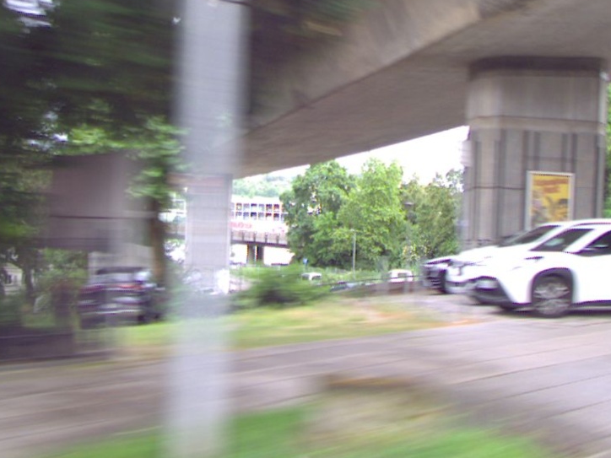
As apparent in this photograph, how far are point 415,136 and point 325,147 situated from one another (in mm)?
8133

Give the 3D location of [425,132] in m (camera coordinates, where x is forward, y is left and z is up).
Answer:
(46.31, -6.49, 5.03)

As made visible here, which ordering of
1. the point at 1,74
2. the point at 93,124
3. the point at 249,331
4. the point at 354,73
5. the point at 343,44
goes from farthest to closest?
the point at 354,73, the point at 249,331, the point at 93,124, the point at 343,44, the point at 1,74

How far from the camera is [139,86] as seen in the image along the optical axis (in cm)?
994

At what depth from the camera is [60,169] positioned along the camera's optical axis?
7754 mm

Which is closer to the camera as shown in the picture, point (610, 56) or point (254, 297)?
point (254, 297)

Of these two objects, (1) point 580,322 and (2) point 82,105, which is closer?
(2) point 82,105

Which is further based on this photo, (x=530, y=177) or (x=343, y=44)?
(x=530, y=177)

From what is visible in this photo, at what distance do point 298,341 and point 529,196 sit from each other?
16.3 m

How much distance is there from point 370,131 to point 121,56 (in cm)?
3871

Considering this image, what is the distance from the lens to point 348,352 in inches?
341

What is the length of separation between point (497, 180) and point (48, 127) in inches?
705

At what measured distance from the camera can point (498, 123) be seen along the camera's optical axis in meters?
24.3

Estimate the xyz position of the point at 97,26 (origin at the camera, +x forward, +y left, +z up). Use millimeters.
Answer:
(5673, 1437, 1341)

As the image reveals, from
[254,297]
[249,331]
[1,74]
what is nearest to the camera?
[1,74]

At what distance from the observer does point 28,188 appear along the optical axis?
26.8ft

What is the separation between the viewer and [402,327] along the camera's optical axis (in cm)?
1116

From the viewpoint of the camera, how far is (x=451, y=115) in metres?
38.9

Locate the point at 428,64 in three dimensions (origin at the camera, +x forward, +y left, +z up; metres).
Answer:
(25.79, -3.68, 4.81)

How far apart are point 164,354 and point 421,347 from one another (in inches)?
111

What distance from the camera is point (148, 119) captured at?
35.1 feet

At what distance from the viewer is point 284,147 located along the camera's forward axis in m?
53.4

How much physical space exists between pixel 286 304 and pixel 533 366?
9490 mm
